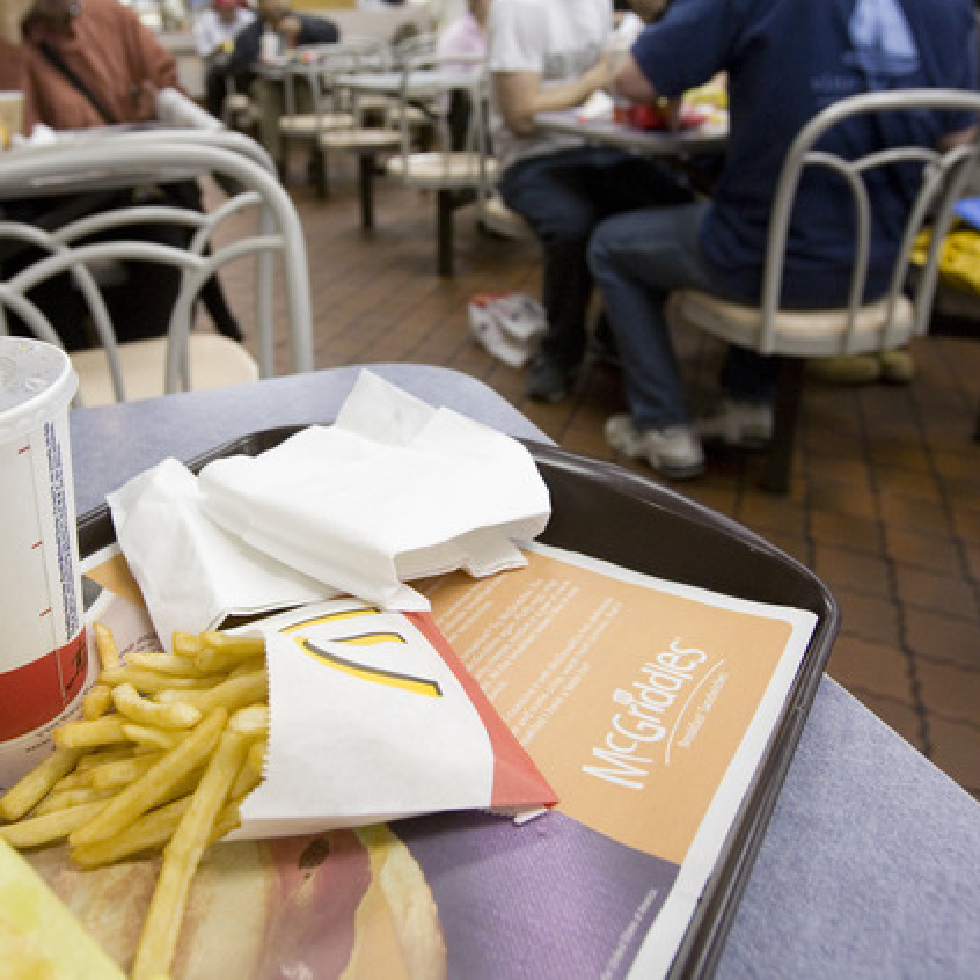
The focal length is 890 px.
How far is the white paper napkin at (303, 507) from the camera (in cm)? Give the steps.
Edge pixels: (149, 618), (525, 448)
Real size: about 30.2 cm
Size in pixels = sqrt((525 - 149)^2 + (618 - 448)^2) = 413 px
Distance = focal length * real size / size in pixels = 890 * 30.2 / 413 = 65.1 cm
